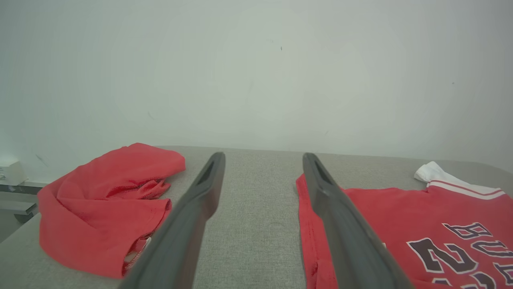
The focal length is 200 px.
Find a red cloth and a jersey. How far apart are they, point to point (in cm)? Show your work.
Red cloth: at (100, 208), depth ≈ 24.8 cm
Jersey: at (400, 216), depth ≈ 29.0 cm
Difference across the image ≈ 42.3 cm
Depth difference = 29.0 - 24.8 = 4.2 cm
Straight-line distance = sqrt(difference across the image^2 + depth difference^2) = sqrt(42.3^2 + 4.2^2) = 42.5 cm
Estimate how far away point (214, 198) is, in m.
0.084
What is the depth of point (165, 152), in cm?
37.6
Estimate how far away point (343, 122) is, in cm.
64.7
